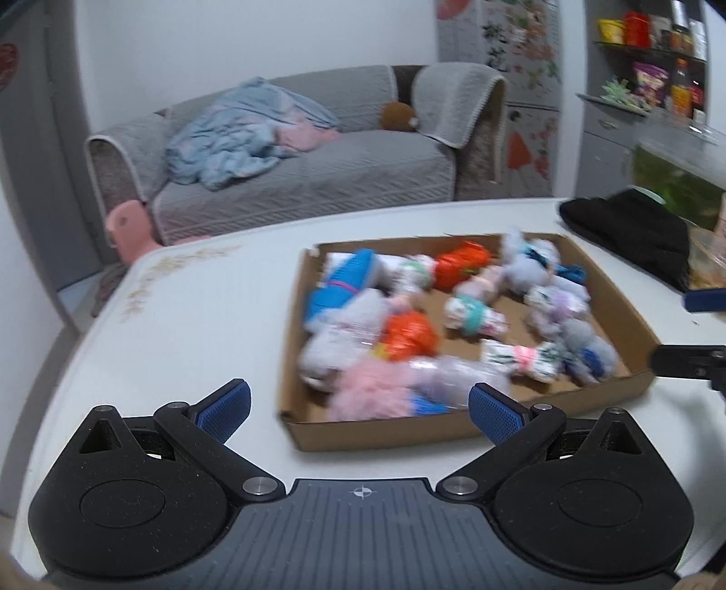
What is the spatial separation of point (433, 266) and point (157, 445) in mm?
318

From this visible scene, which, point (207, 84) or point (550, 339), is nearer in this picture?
point (550, 339)

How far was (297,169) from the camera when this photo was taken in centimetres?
114.1

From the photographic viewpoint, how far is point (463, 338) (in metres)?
0.30

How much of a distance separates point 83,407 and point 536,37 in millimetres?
1900

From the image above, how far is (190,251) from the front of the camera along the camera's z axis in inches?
20.14

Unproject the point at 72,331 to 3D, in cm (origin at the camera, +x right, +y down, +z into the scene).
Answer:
(-125.5, 11.7, 105.6)

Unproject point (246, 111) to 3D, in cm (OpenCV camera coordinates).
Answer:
(-50.6, -83.2, 123.1)

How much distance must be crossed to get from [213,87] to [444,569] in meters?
1.92

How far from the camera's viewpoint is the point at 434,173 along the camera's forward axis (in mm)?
1180

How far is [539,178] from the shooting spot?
1.49 meters

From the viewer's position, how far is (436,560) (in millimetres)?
37

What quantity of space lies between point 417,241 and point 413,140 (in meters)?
1.07

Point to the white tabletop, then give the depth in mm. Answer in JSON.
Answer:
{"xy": [195, 318], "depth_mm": 371}

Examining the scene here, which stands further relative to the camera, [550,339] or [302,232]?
[302,232]

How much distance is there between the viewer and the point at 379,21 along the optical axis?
4.280 ft

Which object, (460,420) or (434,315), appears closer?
(460,420)

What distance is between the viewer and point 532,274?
0.31 m
